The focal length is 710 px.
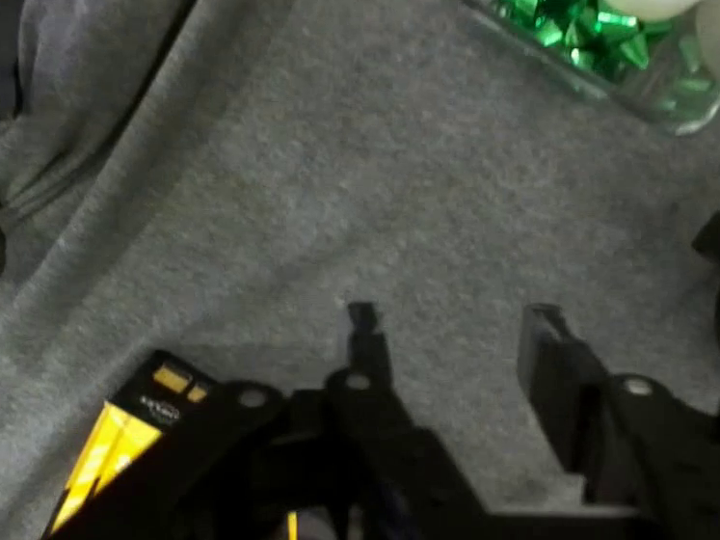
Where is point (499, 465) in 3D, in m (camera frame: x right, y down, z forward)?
(0.065, 0.091, 0.333)

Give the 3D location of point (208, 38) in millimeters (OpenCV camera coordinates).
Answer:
(-62, -95, 288)

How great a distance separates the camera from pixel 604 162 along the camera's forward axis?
0.303m

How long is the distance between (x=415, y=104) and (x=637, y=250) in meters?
0.114

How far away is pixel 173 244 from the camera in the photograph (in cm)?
31.9

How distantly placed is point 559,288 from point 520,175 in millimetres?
53

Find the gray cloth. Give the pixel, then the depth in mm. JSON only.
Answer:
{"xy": [294, 215], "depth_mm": 314}

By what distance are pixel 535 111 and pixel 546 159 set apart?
0.068 ft

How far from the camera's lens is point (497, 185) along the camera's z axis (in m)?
0.308

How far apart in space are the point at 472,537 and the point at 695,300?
0.269m

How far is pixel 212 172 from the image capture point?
0.312m

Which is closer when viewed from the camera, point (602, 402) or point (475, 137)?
point (602, 402)

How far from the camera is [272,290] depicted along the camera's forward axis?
322 millimetres

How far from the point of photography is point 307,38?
0.299 meters

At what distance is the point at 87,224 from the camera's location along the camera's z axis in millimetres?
309

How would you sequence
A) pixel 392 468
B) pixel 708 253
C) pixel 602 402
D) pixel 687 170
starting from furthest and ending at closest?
pixel 687 170, pixel 708 253, pixel 602 402, pixel 392 468

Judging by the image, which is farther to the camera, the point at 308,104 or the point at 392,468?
the point at 308,104

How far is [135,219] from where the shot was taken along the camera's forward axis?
1.031 feet
